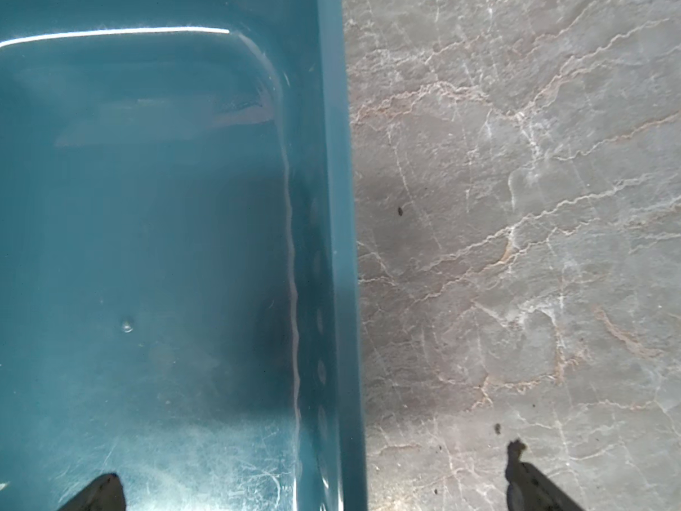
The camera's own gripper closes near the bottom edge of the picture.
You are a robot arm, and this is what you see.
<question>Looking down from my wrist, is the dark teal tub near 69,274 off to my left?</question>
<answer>yes</answer>
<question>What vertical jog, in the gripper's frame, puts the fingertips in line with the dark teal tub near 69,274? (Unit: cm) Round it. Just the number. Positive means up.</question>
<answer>3</answer>
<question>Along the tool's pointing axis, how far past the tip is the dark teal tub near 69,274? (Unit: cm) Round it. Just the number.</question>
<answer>7</answer>
